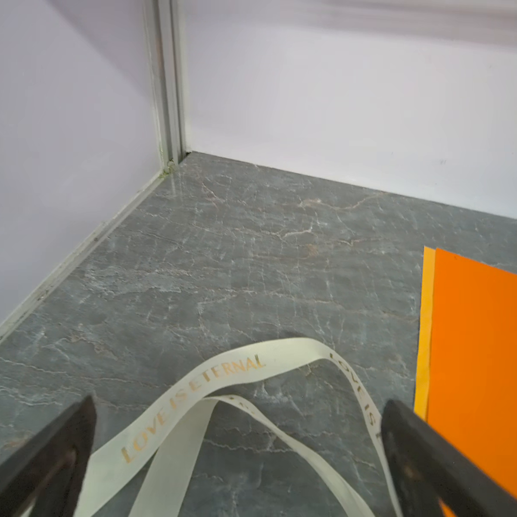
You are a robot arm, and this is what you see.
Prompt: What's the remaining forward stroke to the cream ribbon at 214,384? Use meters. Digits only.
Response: 0.079

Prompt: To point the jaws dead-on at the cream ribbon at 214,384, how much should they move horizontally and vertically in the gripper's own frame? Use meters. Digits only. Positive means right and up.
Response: -0.008, -0.076

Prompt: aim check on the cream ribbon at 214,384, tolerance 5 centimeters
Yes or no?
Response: No.

